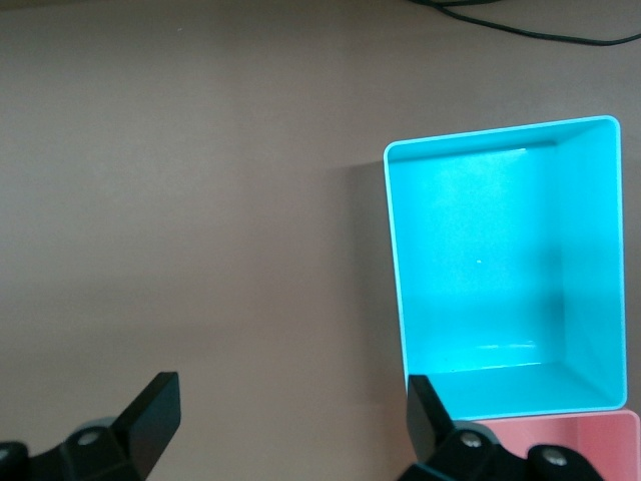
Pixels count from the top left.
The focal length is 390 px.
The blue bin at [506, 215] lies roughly 43.4cm from the fingertips.
